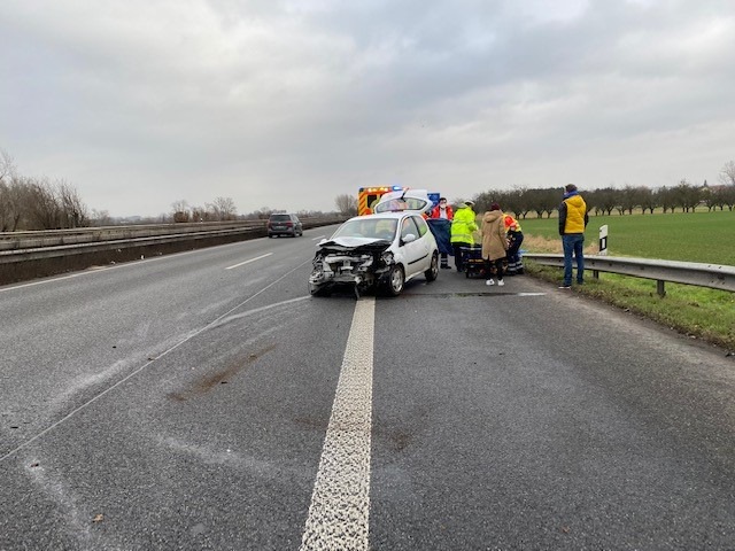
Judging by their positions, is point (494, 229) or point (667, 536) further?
point (494, 229)

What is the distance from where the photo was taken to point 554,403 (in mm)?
3838

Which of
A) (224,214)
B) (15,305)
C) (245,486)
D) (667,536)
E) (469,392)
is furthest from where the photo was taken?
(224,214)

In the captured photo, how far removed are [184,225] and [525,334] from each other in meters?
23.7

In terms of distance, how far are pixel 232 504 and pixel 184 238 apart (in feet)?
70.0

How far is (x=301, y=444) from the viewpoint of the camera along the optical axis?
3207mm

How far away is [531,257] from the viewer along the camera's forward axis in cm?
1306

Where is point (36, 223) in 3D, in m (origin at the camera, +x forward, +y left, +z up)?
(31.20, 21.57, 3.40)

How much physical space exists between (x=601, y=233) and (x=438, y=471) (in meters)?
10.2

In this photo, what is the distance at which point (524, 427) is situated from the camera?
134 inches

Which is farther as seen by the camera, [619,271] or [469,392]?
[619,271]

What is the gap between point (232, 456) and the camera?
3.07 meters

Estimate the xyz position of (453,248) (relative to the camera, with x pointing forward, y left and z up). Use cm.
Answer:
(1263, -225, 71)

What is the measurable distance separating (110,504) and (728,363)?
5554 mm

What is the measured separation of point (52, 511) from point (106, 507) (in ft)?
0.90

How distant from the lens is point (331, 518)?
243 cm

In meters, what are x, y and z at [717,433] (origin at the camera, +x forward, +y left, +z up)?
(3.29, -2.40, -1.08)

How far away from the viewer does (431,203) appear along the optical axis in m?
18.7

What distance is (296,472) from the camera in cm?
286

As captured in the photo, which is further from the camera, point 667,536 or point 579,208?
point 579,208

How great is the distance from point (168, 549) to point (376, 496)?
1.05 m

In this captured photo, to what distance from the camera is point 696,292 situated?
36.7 ft

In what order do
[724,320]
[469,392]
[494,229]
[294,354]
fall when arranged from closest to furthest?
[469,392], [294,354], [724,320], [494,229]
